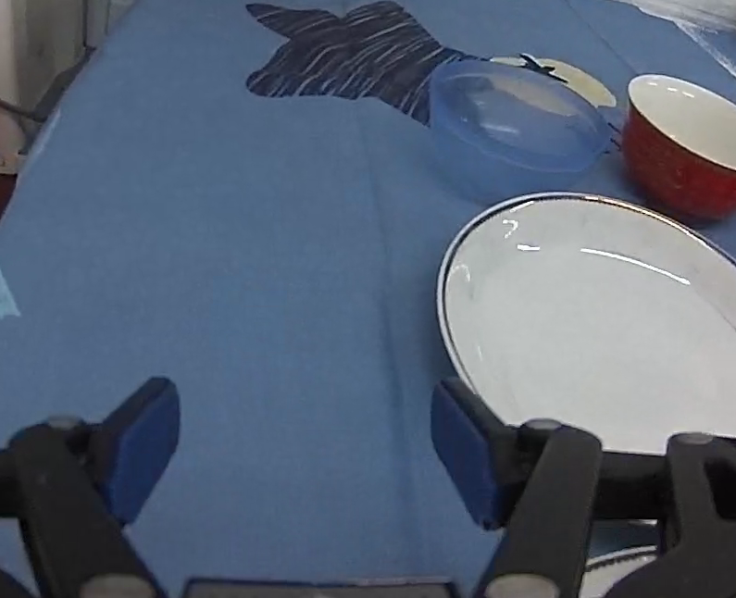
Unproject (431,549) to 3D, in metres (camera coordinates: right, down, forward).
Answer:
(0.021, 0.080, 0.210)

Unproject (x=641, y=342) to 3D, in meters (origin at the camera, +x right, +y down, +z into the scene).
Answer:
(0.119, 0.021, 0.285)

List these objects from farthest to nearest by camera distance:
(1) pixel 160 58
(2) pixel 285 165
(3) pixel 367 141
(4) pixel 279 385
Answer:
(1) pixel 160 58 → (3) pixel 367 141 → (2) pixel 285 165 → (4) pixel 279 385

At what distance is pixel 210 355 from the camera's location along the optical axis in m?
0.248

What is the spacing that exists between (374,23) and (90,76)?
231 mm

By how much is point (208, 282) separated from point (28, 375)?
0.274 feet

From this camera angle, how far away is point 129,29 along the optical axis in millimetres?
430

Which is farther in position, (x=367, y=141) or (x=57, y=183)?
(x=367, y=141)

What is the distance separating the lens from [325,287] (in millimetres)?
285

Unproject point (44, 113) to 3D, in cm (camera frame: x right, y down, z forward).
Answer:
(-29.6, -16.6, 56.8)

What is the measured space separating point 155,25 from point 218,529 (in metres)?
0.370

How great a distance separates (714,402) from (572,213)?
10.9 centimetres

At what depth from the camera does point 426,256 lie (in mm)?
312

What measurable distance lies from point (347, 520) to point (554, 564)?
0.496 ft

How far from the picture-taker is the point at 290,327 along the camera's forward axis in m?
0.267

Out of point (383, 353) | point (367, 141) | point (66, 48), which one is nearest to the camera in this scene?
point (383, 353)

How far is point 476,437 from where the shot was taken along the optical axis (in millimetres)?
119

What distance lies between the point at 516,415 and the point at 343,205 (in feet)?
0.456

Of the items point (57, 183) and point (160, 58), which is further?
point (160, 58)

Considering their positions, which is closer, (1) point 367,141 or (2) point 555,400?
(2) point 555,400

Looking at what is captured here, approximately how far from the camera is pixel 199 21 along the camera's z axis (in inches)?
17.85

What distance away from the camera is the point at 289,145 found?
35.5 cm

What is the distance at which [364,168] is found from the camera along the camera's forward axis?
1.163 ft
